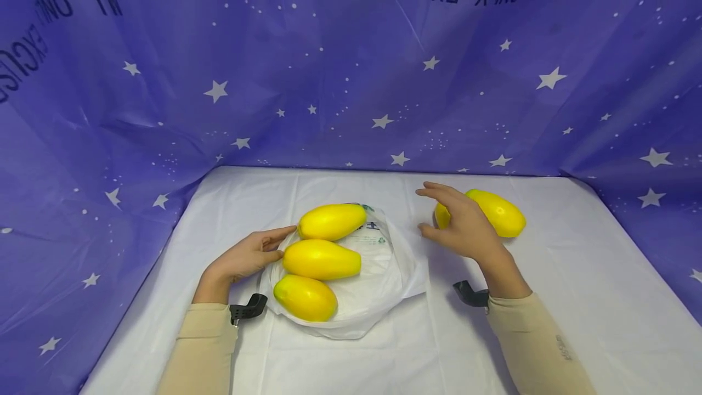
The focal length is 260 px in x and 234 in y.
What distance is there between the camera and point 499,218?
50.8cm

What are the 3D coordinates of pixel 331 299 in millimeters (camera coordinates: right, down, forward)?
(-34, 187, 425)

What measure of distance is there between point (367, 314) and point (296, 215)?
28.4 centimetres

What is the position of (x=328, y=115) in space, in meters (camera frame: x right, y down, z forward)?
(-0.049, -0.185, 0.522)

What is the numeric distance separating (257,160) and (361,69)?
36.7 cm

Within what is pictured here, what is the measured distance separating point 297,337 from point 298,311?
6.0 centimetres

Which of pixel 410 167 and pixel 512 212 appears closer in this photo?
pixel 512 212

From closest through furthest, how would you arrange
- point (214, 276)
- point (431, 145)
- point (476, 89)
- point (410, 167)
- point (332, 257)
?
point (214, 276)
point (332, 257)
point (476, 89)
point (431, 145)
point (410, 167)

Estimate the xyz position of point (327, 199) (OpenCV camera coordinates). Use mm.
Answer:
(-60, 5, 624)

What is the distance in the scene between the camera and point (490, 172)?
669mm

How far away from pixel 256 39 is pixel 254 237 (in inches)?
13.90

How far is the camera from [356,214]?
21.02 inches

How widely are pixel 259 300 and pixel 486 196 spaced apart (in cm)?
50.1

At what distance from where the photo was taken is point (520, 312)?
13.09 inches

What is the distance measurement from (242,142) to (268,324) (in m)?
0.454

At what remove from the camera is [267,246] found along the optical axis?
477 millimetres

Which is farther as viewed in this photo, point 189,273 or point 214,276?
point 189,273

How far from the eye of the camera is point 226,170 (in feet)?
2.216

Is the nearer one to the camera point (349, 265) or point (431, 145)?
point (349, 265)

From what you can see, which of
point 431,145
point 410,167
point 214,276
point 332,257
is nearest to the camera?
point 214,276

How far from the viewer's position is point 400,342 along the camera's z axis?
0.424 m

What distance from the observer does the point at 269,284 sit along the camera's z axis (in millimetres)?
452

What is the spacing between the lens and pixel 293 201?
2.035 ft
